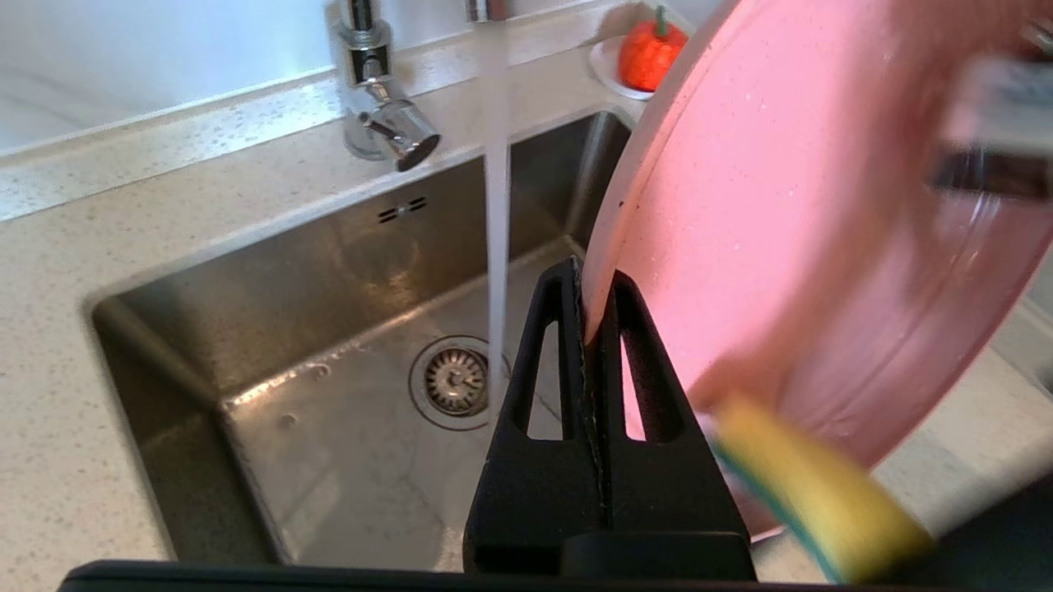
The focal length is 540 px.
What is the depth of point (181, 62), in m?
0.405
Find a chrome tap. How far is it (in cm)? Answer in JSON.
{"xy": [389, 132], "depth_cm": 37.9}
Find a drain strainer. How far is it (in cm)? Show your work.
Location: (447, 372)
Endpoints: (448, 428), (449, 336)
Span in pixels = √((449 - 448)² + (428 - 336)²) = 92 px
True span ≈ 11.6 cm
Distance from the camera = focal length × true span / span in pixels = 540 × 11.6 / 92 = 68.1 cm
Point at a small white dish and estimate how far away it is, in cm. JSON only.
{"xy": [605, 52], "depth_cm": 61.9}
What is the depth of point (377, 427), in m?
0.613
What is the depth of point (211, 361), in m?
0.532
